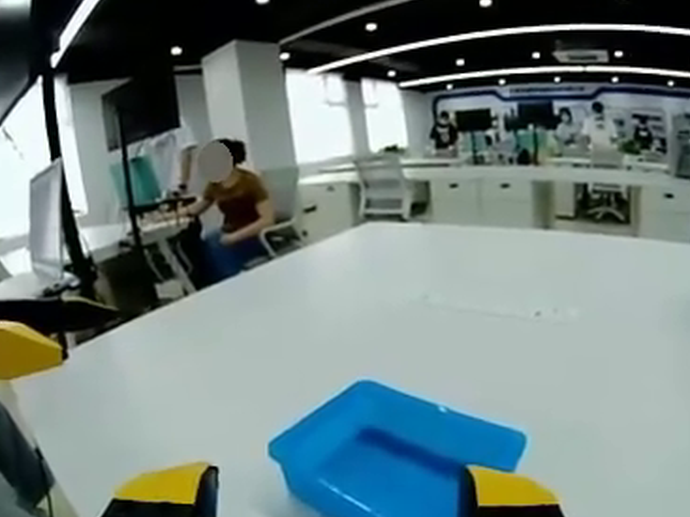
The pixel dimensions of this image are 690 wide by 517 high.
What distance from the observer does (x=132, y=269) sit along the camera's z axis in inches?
93.99

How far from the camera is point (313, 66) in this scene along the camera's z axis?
4.85 metres

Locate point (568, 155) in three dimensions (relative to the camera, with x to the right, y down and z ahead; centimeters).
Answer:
(282.1, -132.9, 433.2)

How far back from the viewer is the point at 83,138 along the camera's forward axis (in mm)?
3385

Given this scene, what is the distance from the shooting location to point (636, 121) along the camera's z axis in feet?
13.16

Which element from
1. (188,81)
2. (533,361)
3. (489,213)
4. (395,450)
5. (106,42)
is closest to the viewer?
(395,450)

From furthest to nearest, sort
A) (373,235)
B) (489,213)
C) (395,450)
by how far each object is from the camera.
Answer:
(489,213) > (373,235) > (395,450)

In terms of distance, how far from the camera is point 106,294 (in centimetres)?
243.3

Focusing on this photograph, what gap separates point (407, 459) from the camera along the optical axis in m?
0.31

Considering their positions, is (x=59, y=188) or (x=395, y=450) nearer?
(x=395, y=450)

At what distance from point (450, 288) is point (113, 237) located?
202.1 cm

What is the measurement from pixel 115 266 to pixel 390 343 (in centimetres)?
245.8

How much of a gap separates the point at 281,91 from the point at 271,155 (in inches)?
30.19

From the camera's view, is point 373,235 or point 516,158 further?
point 516,158

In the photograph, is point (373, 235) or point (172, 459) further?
point (373, 235)

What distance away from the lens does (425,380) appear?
432 mm

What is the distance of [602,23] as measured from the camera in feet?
10.58

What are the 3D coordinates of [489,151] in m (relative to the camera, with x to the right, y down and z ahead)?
(1.854, -1.384, 4.735)

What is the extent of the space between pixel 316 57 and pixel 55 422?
5.24 metres

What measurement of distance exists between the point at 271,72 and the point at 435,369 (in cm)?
429.9

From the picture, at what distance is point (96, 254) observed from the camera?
1761 millimetres

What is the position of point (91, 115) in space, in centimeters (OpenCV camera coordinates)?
(-268.7, -156.5, 342.0)

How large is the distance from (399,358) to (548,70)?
5.48 m
